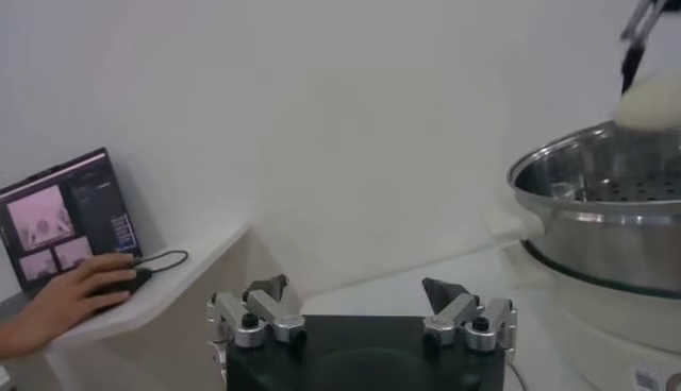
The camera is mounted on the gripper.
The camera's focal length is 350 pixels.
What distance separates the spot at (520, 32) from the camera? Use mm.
approx. 608 millimeters
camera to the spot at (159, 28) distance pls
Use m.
approx. 0.732 meters
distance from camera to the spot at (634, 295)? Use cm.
approx. 26.5 centimeters
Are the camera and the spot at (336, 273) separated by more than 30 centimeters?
yes
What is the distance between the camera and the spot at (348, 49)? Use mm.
approx. 671 millimeters
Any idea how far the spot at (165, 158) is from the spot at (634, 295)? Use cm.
approx. 83.1 centimeters
